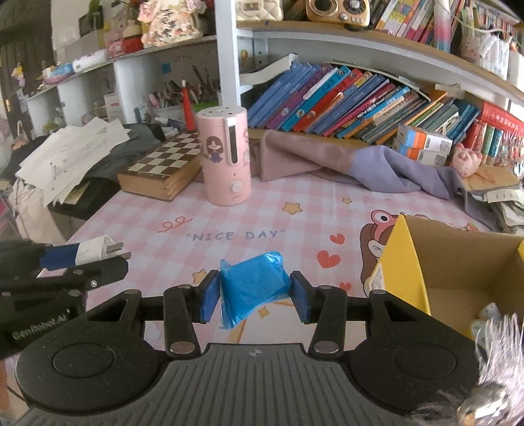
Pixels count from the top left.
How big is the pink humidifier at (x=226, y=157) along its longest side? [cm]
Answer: around 17.7 centimetres
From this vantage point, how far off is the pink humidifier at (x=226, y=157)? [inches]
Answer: around 15.0 inches
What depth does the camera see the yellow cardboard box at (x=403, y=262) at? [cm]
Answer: around 20.2 centimetres
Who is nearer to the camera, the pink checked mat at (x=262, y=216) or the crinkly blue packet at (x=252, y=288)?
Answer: the crinkly blue packet
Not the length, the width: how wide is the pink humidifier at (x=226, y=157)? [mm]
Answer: around 78 millimetres
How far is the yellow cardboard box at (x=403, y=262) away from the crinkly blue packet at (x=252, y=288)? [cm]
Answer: around 16.3 centimetres
